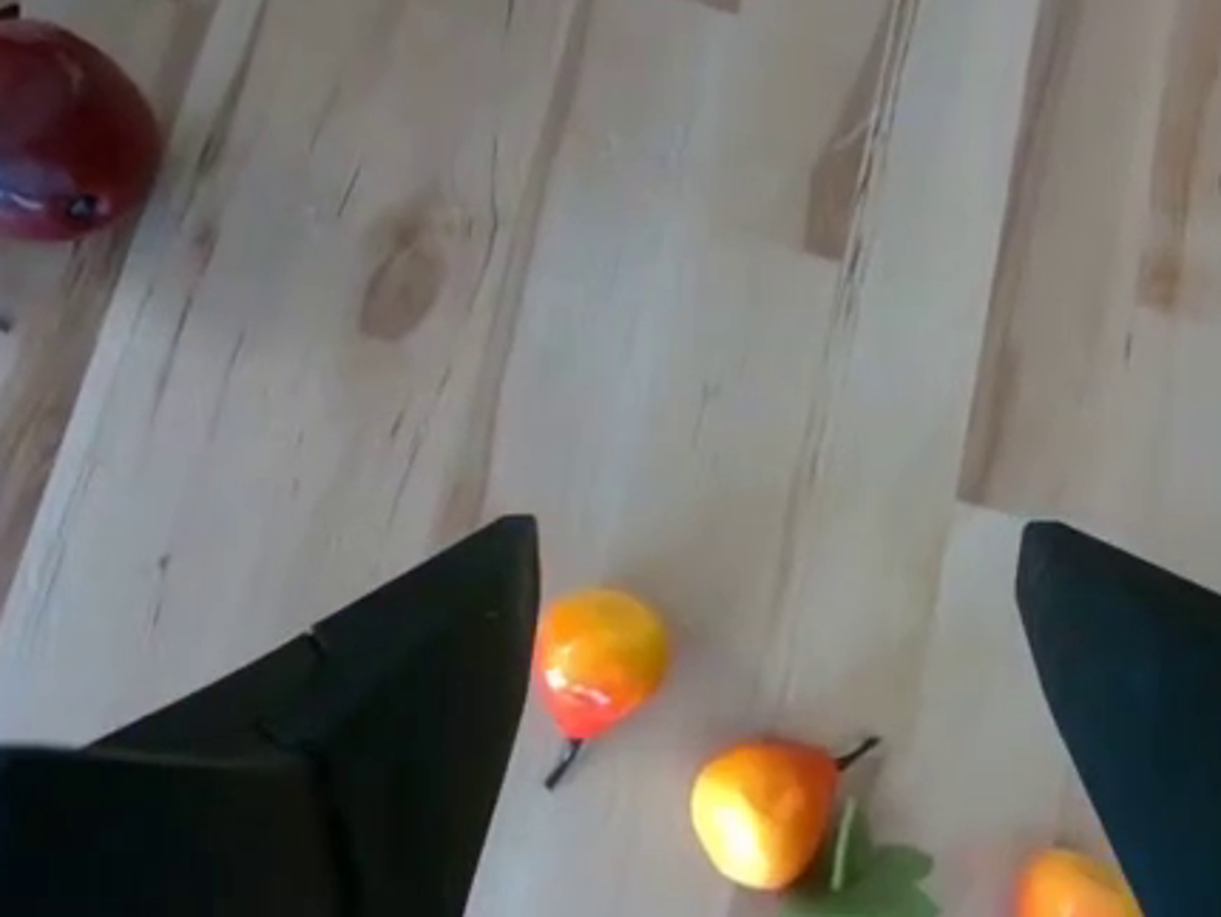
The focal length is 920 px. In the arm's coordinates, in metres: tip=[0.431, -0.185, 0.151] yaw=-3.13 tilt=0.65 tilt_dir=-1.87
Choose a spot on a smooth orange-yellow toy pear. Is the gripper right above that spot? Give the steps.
Smooth orange-yellow toy pear: at (606, 640)
Where the gripper would land: (635, 620)
Offset right in the picture ≈ -0.007 m
Offset up in the picture ≈ -0.005 m
Picture right, in the arm's axes = (cos(yaw), sin(yaw)) = (cos(-3.13), sin(-3.13)) = (-1.000, -0.012)
Picture up, in the arm's axes = (-sin(yaw), cos(yaw)) = (0.012, -1.000)
Move = offset right × picture right + offset up × picture up = -0.007 × (-1.000, -0.012) + (-0.005) × (0.012, -1.000) = (0.007, 0.005) m
Goal = tip + move = (0.431, -0.185) + (0.007, 0.005) = (0.438, -0.180) m
Length of the move = √(0.007² + 0.005²) = 0.009 m
Lined up (within 0.02 m)? 0.009 < 0.02, so yes
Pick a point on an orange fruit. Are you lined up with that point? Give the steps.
Orange fruit: at (762, 796)
Where the gripper would land: (635, 620)
Offset right in the picture ≈ 0.030 m
Offset up in the picture ≈ -0.038 m
Picture right, in the arm's axes = (cos(yaw), sin(yaw)) = (cos(-3.13), sin(-3.13)) = (-1.000, -0.012)
Picture up, in the arm's axes = (-sin(yaw), cos(yaw)) = (0.012, -1.000)
Move = offset right × picture right + offset up × picture up = 0.030 × (-1.000, -0.012) + (-0.038) × (0.012, -1.000) = (-0.030, 0.038) m
Goal = tip + move = (0.431, -0.185) + (-0.030, 0.038) = (0.401, -0.147) m
Length of the move = √((-0.030)² + 0.038²) = 0.048 m
Lined up (within 0.02 m)? 0.048 ≥ 0.02, so no
